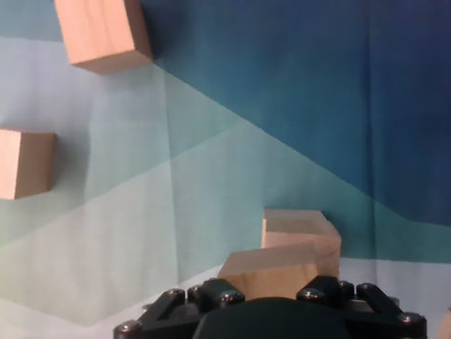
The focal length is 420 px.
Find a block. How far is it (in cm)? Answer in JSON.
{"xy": [13, 152], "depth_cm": 39.4}
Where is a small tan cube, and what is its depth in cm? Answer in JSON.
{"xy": [292, 226], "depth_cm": 37.1}
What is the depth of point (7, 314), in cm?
45.2
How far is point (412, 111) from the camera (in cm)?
45.9
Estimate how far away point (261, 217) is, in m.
0.457
